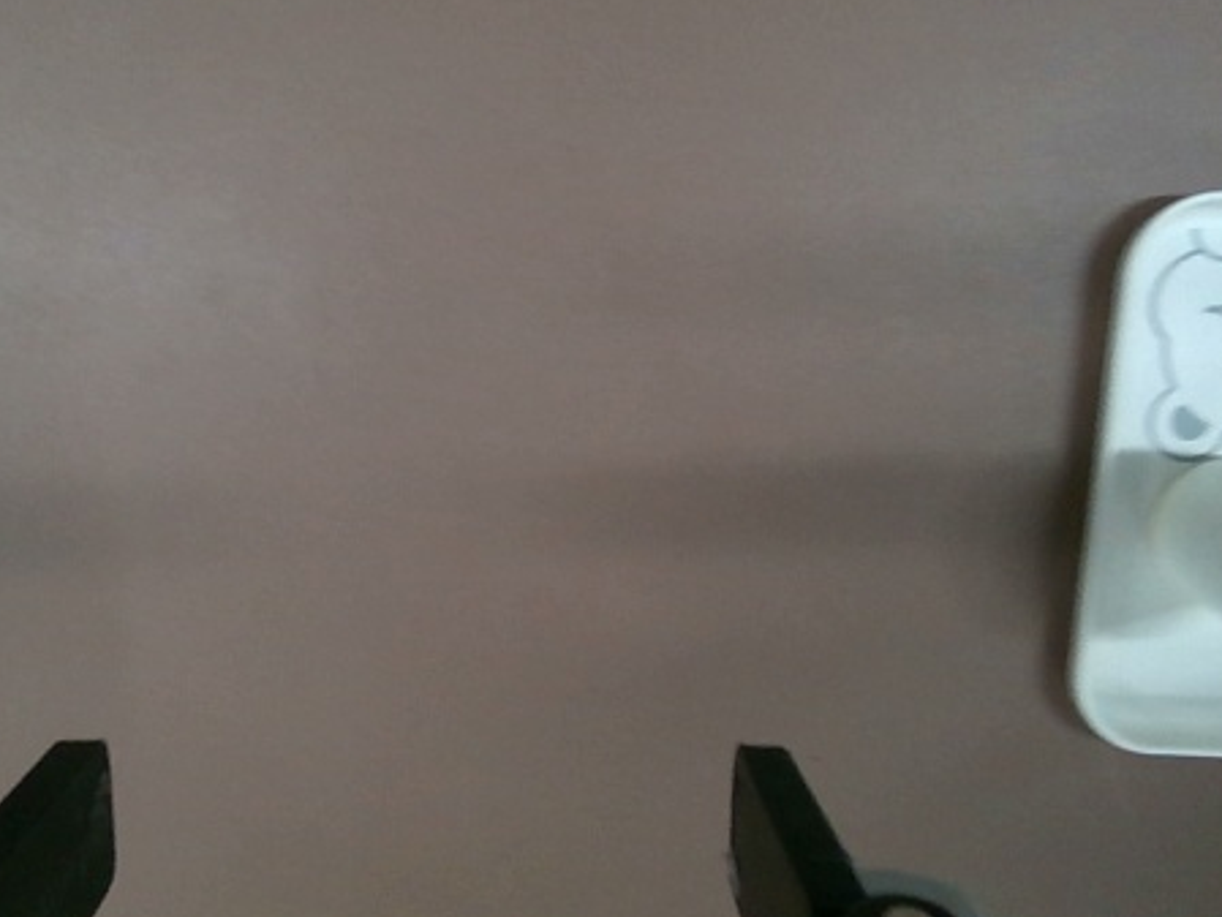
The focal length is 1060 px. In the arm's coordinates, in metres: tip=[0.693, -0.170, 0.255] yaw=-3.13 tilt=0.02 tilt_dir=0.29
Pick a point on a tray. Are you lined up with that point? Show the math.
Tray: at (1098, 559)
Going straight down, the gripper lands at: (475, 498)
Error right in the image ≈ 0.248 m
Error up in the image ≈ -0.027 m
Image right, in the arm's axes = (cos(yaw), sin(yaw)) = (cos(-3.13), sin(-3.13)) = (-1.000, -0.012)
Image up, in the arm's axes = (-sin(yaw), cos(yaw)) = (0.012, -1.000)
Move = error right · image right + error up · image up = 0.248 · (-1.000, -0.012) + (-0.027) · (0.012, -1.000) = (-0.248, 0.024) m
Target = tip + move = (0.693, -0.170) + (-0.248, 0.024) = (0.445, -0.146) m
Distance to move = √((-0.248)² + 0.024²) = 0.249 m
Lined up (within 0.02 m)? 0.249 ≥ 0.02, so no
